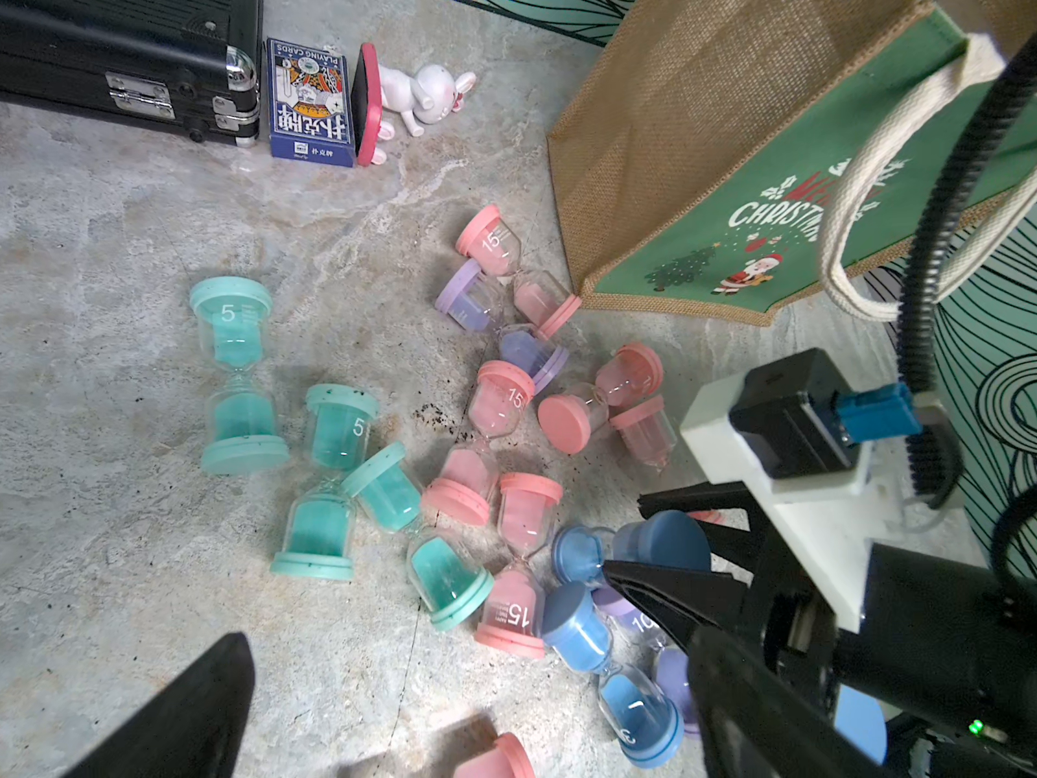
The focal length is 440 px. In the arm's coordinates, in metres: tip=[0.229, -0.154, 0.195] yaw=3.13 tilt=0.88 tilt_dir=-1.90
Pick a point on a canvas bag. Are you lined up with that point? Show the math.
Canvas bag: at (697, 148)
Where the gripper would land if it went straight down: (356, 597)
Offset right in the image ~ 0.175 m
Offset up in the image ~ 0.251 m
Image right, in the arm's axes = (cos(yaw), sin(yaw)) = (cos(3.13), sin(3.13)) = (-1.000, 0.012)
Image up, in the arm's axes = (-sin(yaw), cos(yaw)) = (-0.012, -1.000)
Move = offset right * image right + offset up * image up = 0.175 * (-1.000, 0.012) + 0.251 * (-0.012, -1.000) = (-0.178, -0.249) m
Target = tip + move = (0.229, -0.154) + (-0.178, -0.249) = (0.051, -0.403) m
Length of the move = sqrt((-0.178)**2 + (-0.249)**2) = 0.306 m
Lined up (within 0.02 m)? 0.306 >= 0.02, so no
